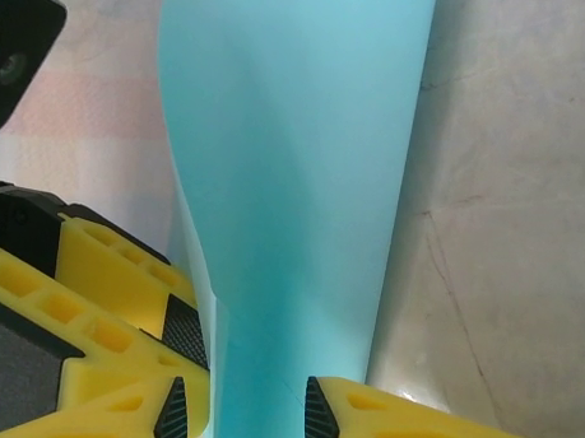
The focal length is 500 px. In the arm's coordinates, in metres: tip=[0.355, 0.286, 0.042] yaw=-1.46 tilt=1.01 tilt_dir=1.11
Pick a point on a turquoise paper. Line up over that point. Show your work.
Turquoise paper: at (289, 77)
Spot straight below the gripper: (352, 372)
Gap right in the picture ≈ -0.016 m
Gap up in the picture ≈ 0.069 m
Picture right, in the arm's axes = (cos(yaw), sin(yaw)) = (cos(-1.46), sin(-1.46)) = (0.111, -0.994)
Picture up, in the arm's axes = (-sin(yaw), cos(yaw)) = (0.994, 0.111)
Move = gap right * picture right + gap up * picture up = -0.016 * (0.111, -0.994) + 0.069 * (0.994, 0.111) = (0.067, 0.024) m
Goal = tip + move = (0.355, 0.286) + (0.067, 0.024) = (0.422, 0.310) m
Length of the move = sqrt(0.067^2 + 0.024^2) = 0.071 m
Lined up already (within 0.02 m)? 0.071 >= 0.02, so no
